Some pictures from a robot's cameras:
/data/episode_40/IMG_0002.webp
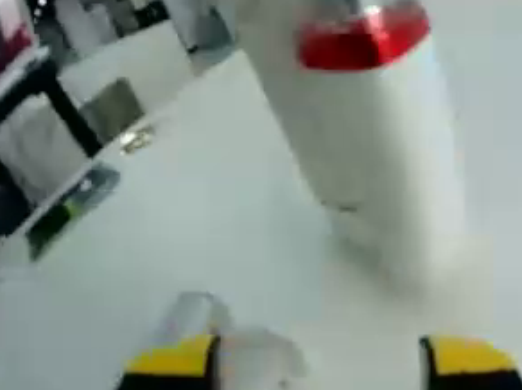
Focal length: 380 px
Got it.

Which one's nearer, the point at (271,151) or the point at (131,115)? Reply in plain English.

The point at (271,151).

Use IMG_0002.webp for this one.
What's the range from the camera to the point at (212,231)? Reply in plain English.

Depth: 27.5 centimeters.

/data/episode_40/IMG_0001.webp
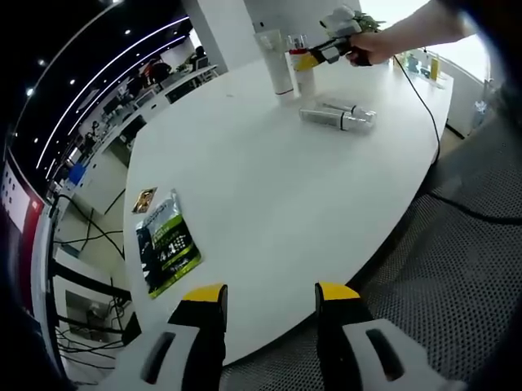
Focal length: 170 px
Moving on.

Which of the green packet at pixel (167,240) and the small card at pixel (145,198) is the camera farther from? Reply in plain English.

The small card is more distant.

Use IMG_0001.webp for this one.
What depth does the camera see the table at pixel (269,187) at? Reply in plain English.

The depth is 22.5 centimeters.

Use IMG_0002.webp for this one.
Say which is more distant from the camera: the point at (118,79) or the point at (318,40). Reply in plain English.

The point at (118,79) is more distant.

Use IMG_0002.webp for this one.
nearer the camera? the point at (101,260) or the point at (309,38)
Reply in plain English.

The point at (309,38), it seems.

